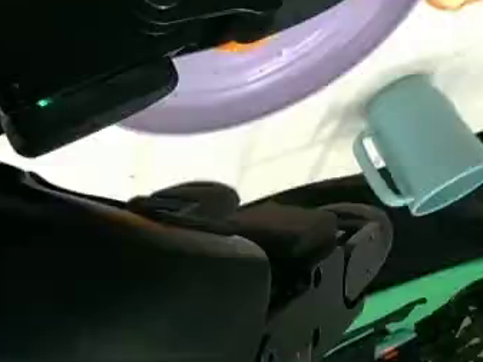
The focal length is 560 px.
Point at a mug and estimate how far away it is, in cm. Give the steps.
Location: (436, 159)
Endpoints: (373, 96), (454, 201)
Span in pixels = sqrt((454 - 373)^2 + (201 - 96)^2) = 133 px
True span ≈ 10.9 cm
Distance = focal length * true span / span in pixels = 560 * 10.9 / 133 = 45.9 cm
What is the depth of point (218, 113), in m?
0.332
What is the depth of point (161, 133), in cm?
30.7
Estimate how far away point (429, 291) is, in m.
1.039
